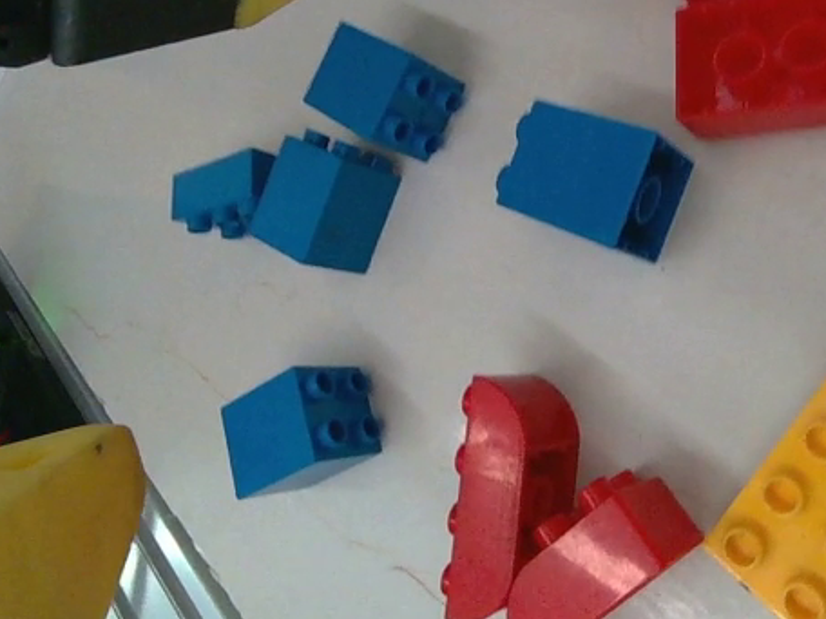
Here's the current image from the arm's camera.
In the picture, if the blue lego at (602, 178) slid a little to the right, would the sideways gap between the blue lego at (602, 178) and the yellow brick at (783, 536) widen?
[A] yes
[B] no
[B]
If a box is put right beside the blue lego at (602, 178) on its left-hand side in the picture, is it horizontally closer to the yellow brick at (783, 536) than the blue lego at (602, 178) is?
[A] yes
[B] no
[B]
